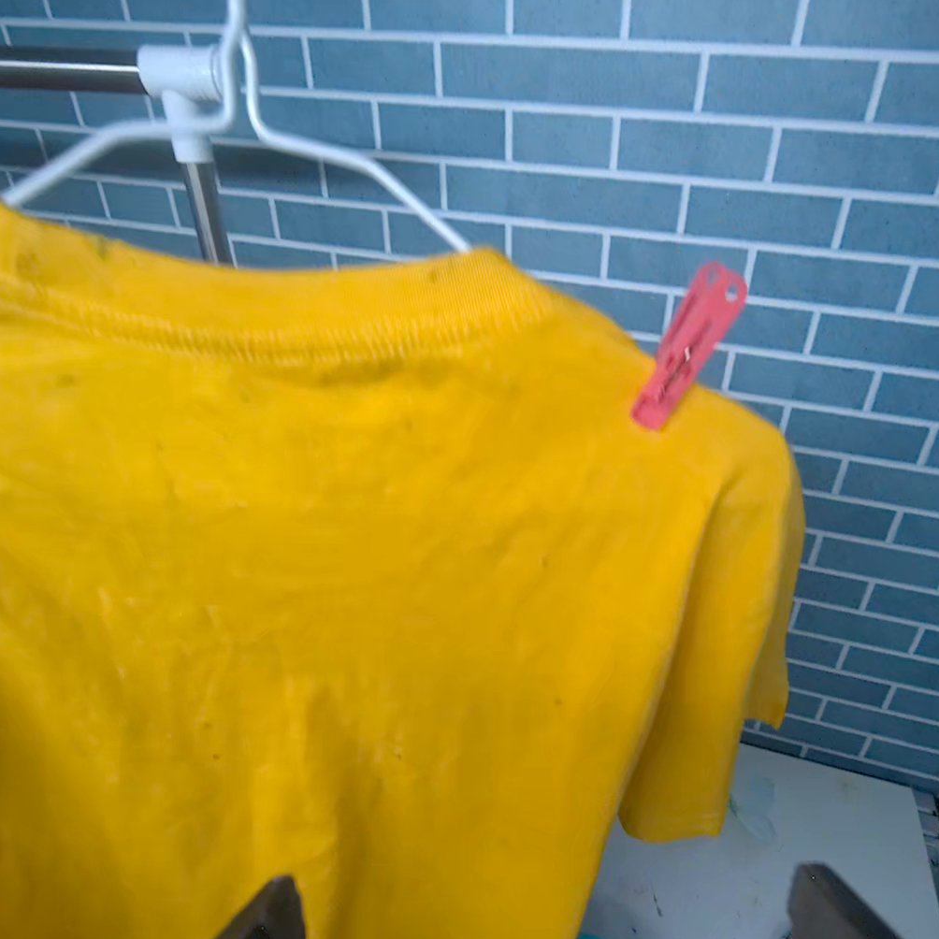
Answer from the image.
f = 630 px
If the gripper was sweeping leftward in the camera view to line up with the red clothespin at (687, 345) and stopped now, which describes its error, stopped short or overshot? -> overshot
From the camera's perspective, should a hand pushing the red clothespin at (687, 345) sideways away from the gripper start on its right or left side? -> left
